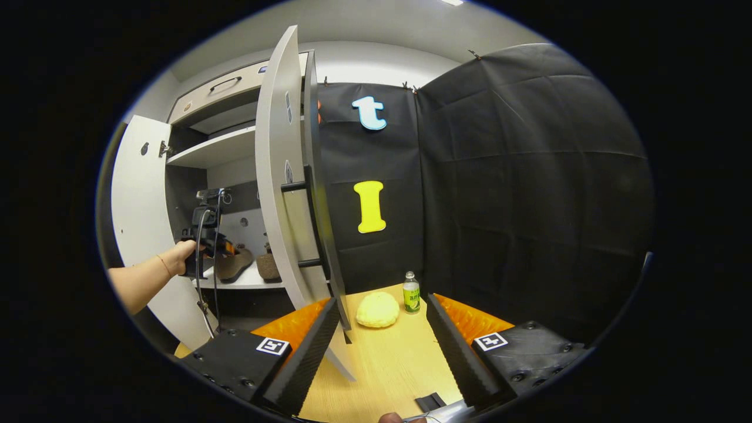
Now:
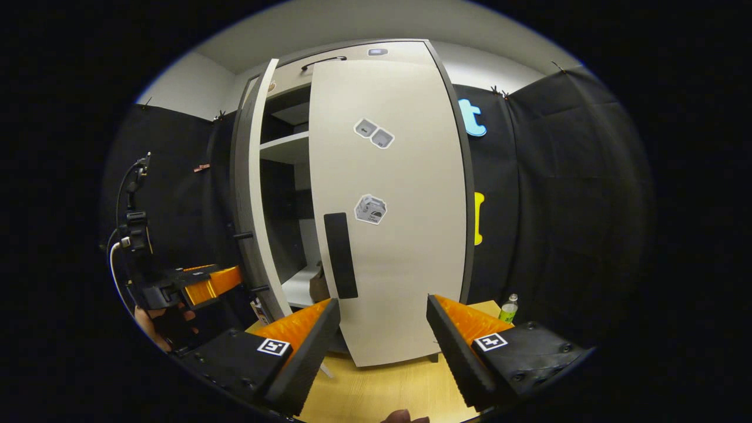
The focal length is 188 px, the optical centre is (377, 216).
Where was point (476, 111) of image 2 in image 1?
[378, 107]
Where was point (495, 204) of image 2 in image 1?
[396, 191]
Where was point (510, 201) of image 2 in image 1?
[413, 187]
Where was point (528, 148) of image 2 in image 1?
[430, 137]
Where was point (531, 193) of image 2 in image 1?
[434, 178]
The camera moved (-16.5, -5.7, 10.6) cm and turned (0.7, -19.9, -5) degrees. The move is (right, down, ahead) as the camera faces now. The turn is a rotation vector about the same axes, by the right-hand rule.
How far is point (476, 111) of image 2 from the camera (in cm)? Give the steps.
Match in image 1: (378, 107)
Lens distortion: too large to triangulate
Depth by eye ≈ 84.6 cm
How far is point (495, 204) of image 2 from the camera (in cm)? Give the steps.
Match in image 1: (396, 191)
Lens distortion: too large to triangulate
Depth by eye ≈ 92.1 cm
